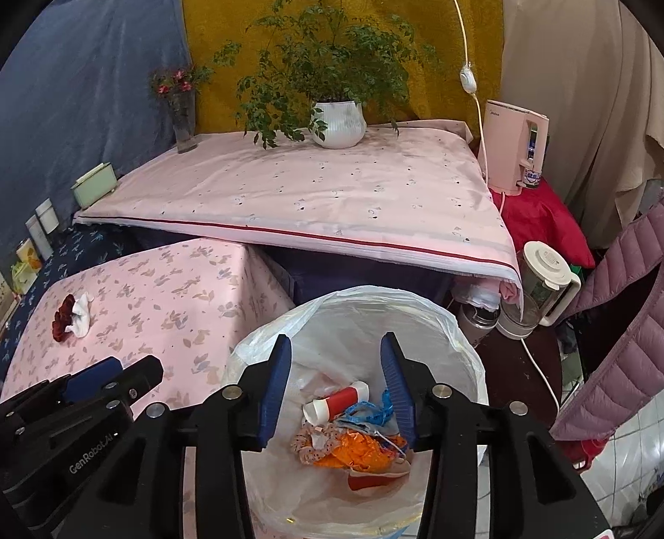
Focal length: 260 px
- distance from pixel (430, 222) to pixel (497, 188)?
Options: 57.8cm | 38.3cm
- 38.3cm
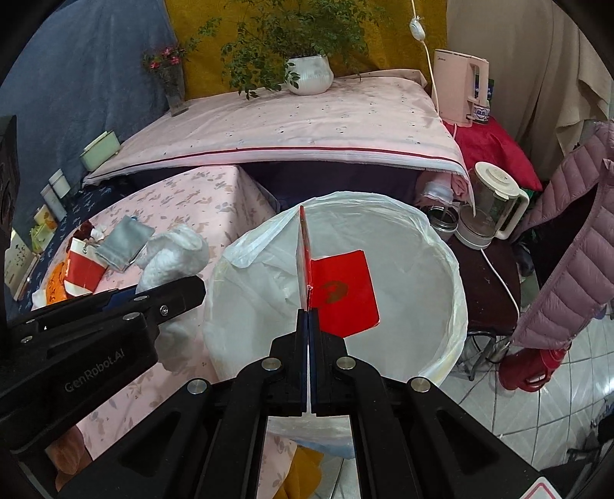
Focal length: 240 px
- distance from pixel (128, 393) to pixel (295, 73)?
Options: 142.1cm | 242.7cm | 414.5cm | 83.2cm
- 83.2cm
